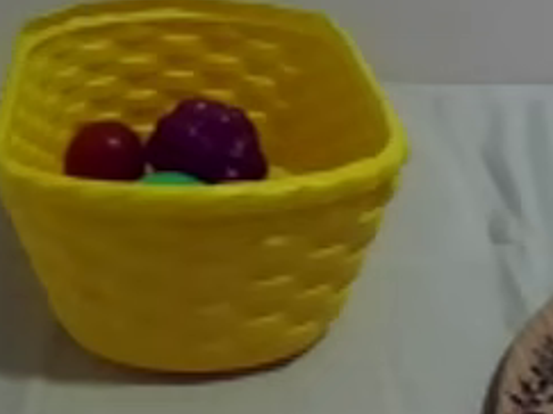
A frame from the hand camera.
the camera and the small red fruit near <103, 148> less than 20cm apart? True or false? false
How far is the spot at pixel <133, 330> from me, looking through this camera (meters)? Along the camera's viewing axis, the spot at pixel <133, 330> is 0.399m out.
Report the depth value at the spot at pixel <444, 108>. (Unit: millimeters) The spot at pixel <444, 108> is at a depth of 685mm.
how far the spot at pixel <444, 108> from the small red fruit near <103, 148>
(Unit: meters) The distance from the spot at pixel <444, 108> to the small red fruit near <103, 148> is 0.293m.
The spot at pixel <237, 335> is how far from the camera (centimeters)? Seen from the camera, the spot at pixel <237, 335> lies at a depth of 40.2cm.
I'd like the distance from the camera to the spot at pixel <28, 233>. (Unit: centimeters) The spot at pixel <28, 233> is at a depth of 38.6cm.
